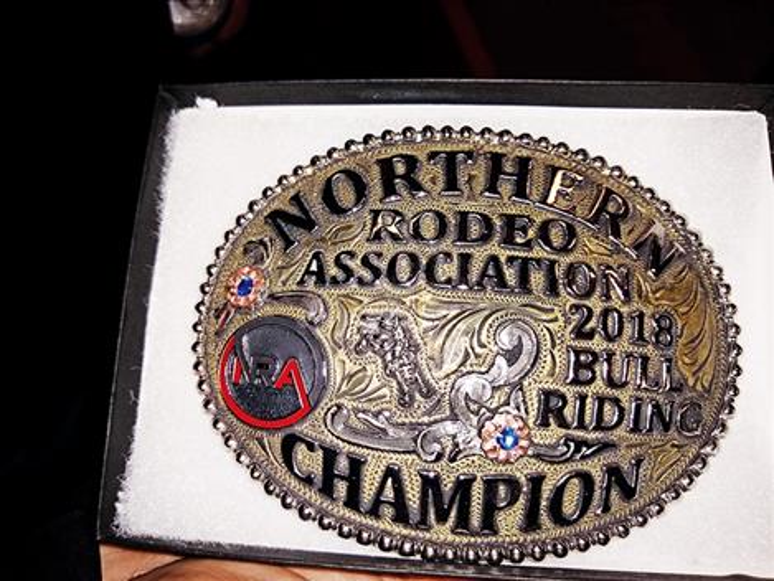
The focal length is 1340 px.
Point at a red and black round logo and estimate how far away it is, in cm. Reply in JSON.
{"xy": [273, 372], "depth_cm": 25.9}
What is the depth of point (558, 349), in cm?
25.6
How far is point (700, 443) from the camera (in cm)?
26.2
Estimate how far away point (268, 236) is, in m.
0.266
